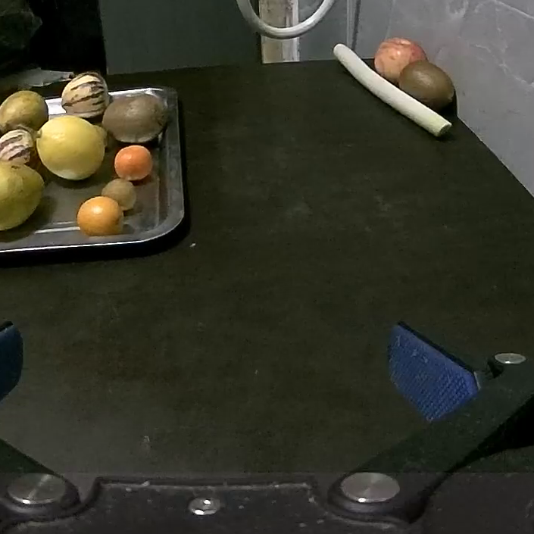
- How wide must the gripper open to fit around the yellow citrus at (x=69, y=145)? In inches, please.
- Looks like 2.4 inches.
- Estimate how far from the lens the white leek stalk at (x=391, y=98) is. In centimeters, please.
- Roughly 58.2 centimeters from the viewpoint.
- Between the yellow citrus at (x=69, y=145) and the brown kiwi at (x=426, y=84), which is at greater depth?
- The brown kiwi is deeper.
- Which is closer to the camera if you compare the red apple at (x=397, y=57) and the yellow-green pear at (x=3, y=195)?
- The yellow-green pear, I think.
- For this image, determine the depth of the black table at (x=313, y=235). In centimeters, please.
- I'd estimate 41.3 centimeters.
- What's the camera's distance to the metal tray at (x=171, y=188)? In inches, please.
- I'd say 18.1 inches.
